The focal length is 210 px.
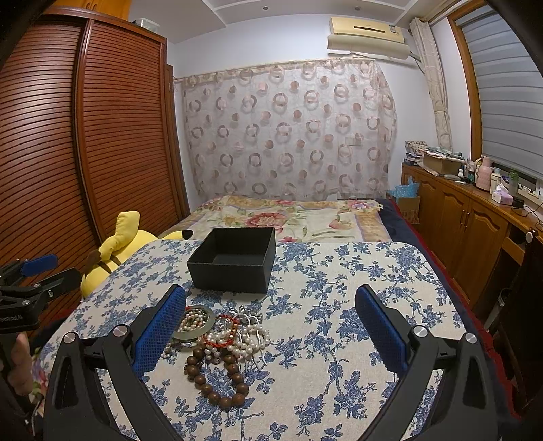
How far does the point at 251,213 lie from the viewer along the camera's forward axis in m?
1.43

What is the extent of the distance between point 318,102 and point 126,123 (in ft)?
5.71

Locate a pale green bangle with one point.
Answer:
(197, 325)

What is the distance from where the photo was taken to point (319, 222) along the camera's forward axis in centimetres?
122.0

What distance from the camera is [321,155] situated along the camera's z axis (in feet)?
6.65

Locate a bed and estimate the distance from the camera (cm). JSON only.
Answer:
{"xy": [288, 213], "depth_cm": 136.1}

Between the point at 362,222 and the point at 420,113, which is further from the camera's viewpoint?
the point at 420,113

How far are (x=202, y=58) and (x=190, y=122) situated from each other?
832 mm

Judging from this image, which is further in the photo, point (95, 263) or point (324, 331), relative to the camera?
point (95, 263)

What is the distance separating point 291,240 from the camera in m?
1.05

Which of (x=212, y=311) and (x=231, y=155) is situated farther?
(x=231, y=155)

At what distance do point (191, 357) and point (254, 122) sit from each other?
218.2 cm

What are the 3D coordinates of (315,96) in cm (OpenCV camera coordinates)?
(45.2, -134.2, 177.3)

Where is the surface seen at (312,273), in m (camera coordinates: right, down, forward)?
(0.073, 0.077, 0.355)

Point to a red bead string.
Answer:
(226, 331)

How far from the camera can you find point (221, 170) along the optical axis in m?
2.25

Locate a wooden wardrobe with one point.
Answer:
[85,152]

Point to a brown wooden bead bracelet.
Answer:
(217,377)

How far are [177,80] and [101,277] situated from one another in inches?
94.11

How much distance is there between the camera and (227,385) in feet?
0.59

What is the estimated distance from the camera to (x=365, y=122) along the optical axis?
1.77 metres

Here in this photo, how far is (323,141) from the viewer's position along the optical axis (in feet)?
6.43
